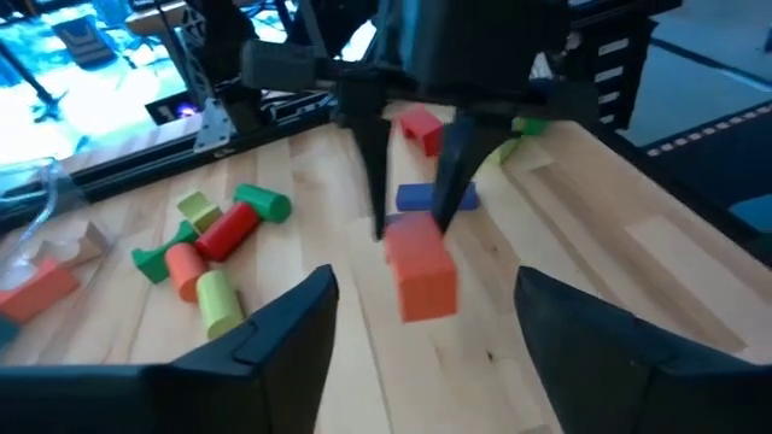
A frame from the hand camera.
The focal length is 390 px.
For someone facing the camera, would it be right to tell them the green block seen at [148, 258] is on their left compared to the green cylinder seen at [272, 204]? No.
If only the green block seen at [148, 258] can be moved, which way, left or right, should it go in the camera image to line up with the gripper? Right.
